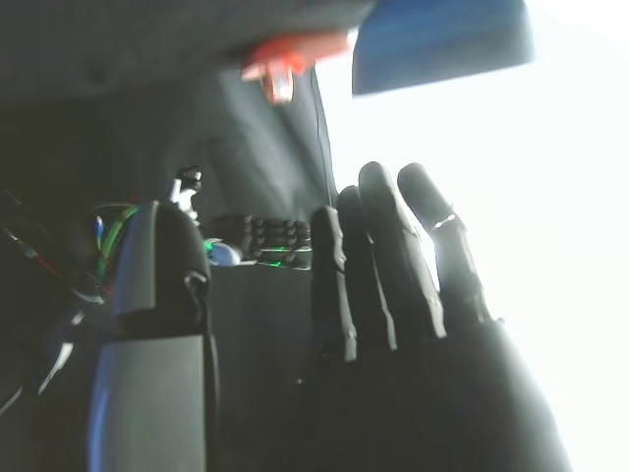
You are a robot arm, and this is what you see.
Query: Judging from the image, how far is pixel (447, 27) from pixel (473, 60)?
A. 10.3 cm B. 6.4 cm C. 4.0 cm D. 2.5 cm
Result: D. 2.5 cm
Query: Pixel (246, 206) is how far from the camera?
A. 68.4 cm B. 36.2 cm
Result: A. 68.4 cm
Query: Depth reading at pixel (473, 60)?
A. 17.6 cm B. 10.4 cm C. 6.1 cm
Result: A. 17.6 cm
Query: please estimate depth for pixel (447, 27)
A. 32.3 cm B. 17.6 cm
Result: B. 17.6 cm
